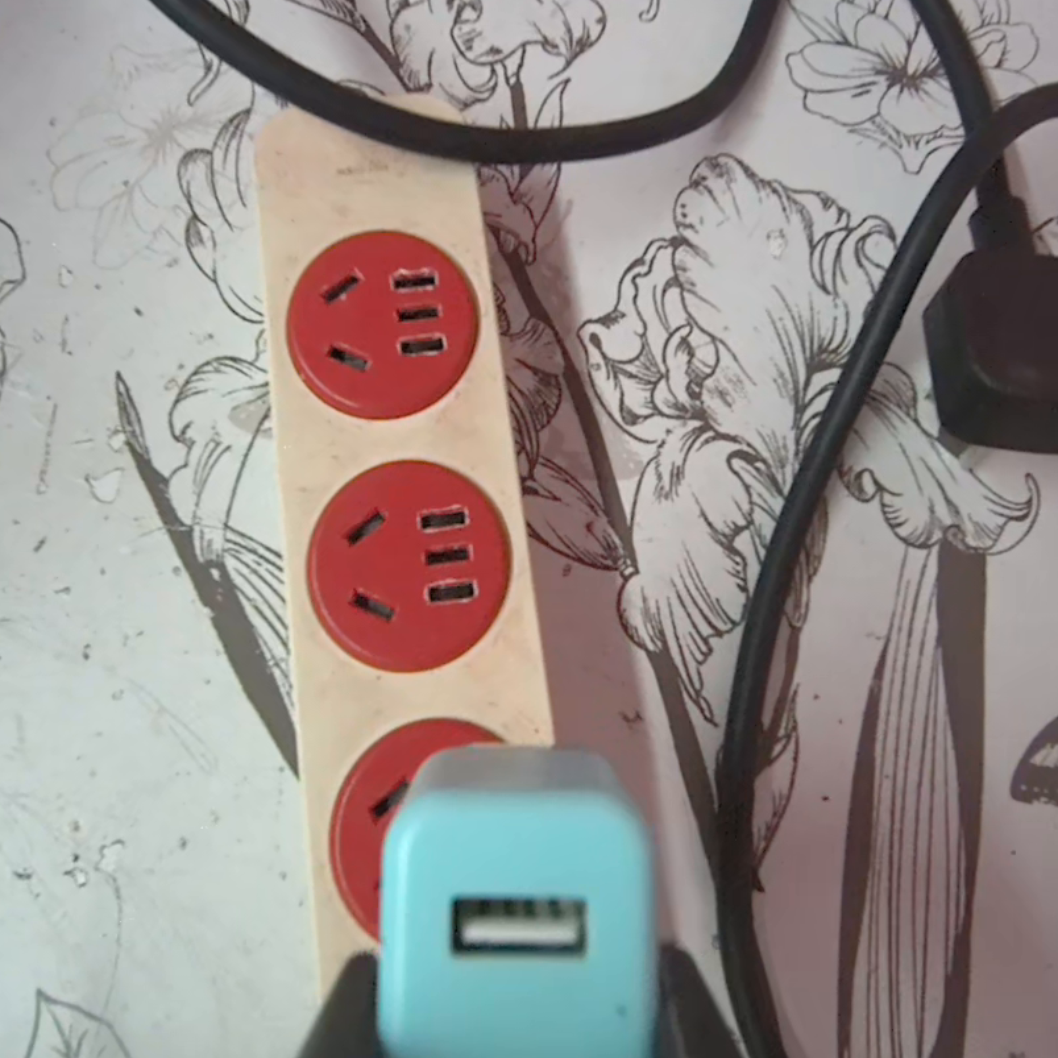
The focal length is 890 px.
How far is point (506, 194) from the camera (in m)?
0.214
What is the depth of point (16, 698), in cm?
18.3
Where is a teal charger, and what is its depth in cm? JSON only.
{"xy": [514, 904], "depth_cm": 8.2}
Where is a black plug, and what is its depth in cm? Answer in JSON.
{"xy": [1032, 339], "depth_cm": 17.2}
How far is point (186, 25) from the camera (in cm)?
16.1
